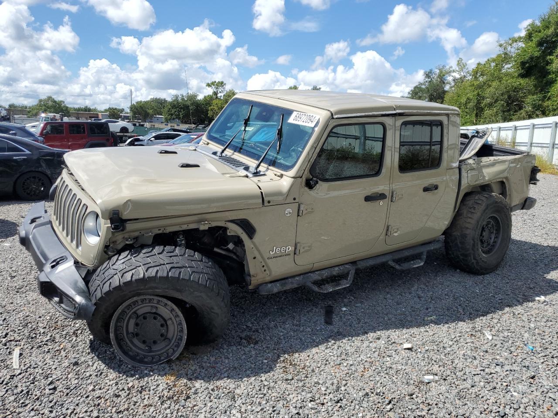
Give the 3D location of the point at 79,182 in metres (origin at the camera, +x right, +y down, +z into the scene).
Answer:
(-1.52, -0.20, 3.03)

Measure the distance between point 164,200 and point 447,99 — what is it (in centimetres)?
6147

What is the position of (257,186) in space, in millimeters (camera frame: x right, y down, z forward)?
(-170, -181, 3129)

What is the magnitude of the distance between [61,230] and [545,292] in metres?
5.13

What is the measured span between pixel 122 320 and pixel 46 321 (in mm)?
1101

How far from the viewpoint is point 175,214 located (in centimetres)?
275

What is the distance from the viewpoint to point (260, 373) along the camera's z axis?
9.70ft

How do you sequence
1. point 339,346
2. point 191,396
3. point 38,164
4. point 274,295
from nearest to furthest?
point 191,396, point 339,346, point 274,295, point 38,164

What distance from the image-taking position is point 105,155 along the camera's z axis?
3.53m

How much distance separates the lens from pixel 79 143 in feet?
55.5

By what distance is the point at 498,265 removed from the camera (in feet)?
16.7

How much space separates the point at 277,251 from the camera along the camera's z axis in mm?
3289

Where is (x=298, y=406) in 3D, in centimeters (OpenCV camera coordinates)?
(13, 133, 266)

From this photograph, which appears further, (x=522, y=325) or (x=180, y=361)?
(x=522, y=325)

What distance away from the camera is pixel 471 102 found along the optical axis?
40.9 metres

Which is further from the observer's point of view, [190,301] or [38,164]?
[38,164]

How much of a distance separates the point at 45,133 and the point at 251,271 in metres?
16.5

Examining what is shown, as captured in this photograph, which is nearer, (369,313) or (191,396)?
(191,396)

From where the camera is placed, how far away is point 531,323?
387 cm

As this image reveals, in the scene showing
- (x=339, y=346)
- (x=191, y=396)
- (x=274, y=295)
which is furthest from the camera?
(x=274, y=295)

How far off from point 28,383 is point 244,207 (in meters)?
1.90

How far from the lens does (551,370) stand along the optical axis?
317 centimetres

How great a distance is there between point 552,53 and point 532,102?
3.75 meters
